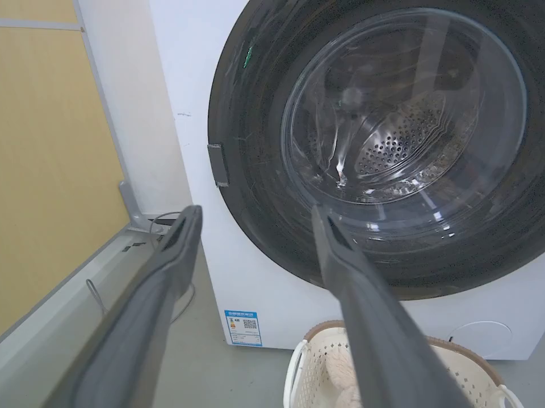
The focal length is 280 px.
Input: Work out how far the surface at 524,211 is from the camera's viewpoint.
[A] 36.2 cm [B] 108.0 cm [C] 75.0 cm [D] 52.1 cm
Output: A
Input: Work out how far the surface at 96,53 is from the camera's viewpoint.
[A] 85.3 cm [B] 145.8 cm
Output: A
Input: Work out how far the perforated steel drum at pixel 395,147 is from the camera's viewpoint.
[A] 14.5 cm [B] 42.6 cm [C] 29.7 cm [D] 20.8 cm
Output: B
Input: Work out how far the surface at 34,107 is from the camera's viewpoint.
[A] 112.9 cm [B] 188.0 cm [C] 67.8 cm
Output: C
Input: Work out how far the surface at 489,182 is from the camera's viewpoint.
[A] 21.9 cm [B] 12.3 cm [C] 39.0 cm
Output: C
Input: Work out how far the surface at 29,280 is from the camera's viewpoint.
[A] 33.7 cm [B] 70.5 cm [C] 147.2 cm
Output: B
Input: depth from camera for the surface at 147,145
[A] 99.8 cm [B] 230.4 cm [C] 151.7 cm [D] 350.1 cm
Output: A
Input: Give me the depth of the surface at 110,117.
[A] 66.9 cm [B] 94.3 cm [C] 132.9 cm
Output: B
